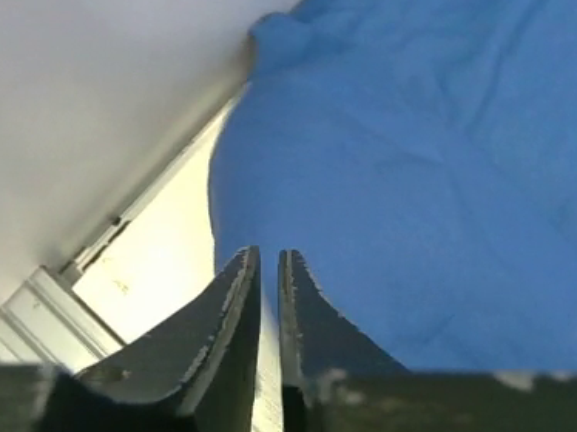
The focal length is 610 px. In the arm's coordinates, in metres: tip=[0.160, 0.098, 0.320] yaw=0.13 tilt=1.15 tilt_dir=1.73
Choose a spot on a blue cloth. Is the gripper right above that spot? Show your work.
Blue cloth: at (514, 128)
Where the gripper would land: (314, 319)
Error right in the picture: about 0.155 m
Error up in the picture: about 0.144 m
Picture right, in the arm's axes = (cos(yaw), sin(yaw)) = (cos(0.13), sin(0.13)) = (0.992, 0.130)
Picture up, in the arm's axes = (-sin(yaw), cos(yaw)) = (-0.130, 0.992)
Move = error right * picture right + error up * picture up = 0.155 * (0.992, 0.130) + 0.144 * (-0.130, 0.992) = (0.135, 0.163) m
New position = tip + move = (0.160, 0.098) + (0.135, 0.163) = (0.295, 0.261) m
Length of the move = sqrt(0.135^2 + 0.163^2) = 0.212 m
Lined up (within 0.02 m)? 0.212 >= 0.02, so no
